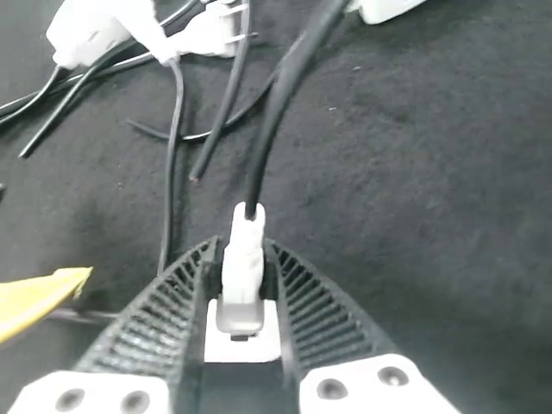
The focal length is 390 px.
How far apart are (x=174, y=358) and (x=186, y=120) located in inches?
5.06

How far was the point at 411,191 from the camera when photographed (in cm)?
14.5

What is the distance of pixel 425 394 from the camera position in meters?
0.07

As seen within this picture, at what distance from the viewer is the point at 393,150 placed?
0.15m

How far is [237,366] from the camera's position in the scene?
0.14 meters

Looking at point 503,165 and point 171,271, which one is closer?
point 171,271

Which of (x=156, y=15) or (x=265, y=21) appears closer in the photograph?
(x=265, y=21)

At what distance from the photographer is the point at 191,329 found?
9.1 cm

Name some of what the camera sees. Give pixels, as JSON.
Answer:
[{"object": "black cord", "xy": [266, 146]}]

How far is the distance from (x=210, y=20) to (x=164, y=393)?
0.16 m

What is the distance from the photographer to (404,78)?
15.9 centimetres

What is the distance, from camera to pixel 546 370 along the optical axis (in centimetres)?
11.6

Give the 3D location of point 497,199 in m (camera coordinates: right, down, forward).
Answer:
(0.078, 0.000, 0.135)

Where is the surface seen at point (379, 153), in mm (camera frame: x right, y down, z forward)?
(42, -19, 153)

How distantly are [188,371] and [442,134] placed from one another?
0.395ft

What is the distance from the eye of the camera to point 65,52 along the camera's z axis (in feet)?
0.66

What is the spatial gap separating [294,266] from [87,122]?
153 millimetres
